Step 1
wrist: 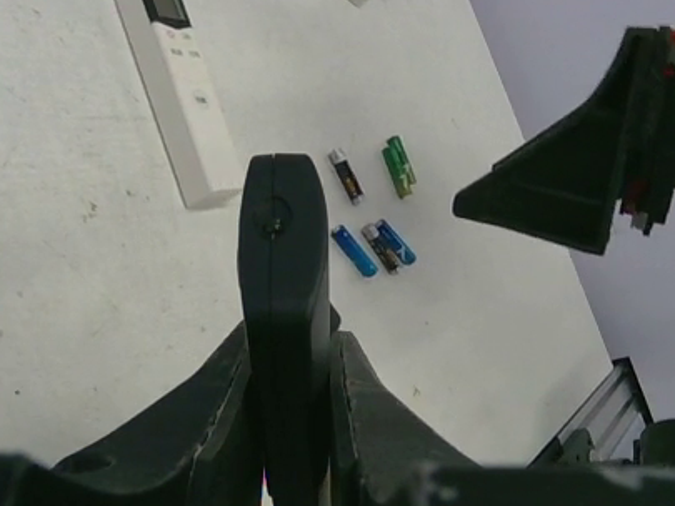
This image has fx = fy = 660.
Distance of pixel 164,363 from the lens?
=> Around 31.6 centimetres
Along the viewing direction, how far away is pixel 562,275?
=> Around 76.8 centimetres
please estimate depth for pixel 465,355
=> Around 53.9 centimetres
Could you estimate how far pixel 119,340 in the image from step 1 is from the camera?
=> Around 30.1 centimetres
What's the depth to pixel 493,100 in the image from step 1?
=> Around 78.3 centimetres
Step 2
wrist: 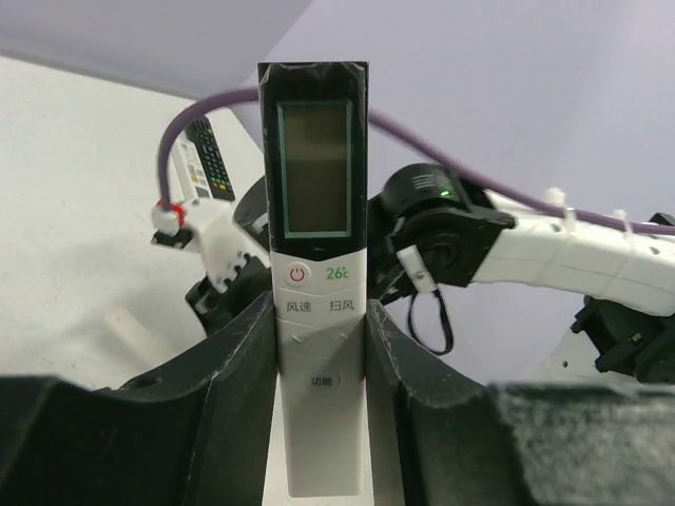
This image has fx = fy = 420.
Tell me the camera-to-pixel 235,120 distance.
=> Around 86.6 centimetres
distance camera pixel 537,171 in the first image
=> Around 31.6 centimetres
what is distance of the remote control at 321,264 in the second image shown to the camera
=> Around 12.4 centimetres
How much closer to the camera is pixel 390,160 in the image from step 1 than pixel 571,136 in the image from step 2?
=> 15.1 centimetres
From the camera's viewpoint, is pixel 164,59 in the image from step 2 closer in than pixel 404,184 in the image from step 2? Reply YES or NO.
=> NO
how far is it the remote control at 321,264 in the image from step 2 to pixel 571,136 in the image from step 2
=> Around 72.3 centimetres
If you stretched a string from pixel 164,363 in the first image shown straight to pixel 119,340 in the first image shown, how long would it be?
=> Around 2.6 centimetres
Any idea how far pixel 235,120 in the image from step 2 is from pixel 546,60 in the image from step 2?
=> Around 59.4 centimetres
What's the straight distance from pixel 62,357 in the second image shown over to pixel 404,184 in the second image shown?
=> Around 30.8 centimetres
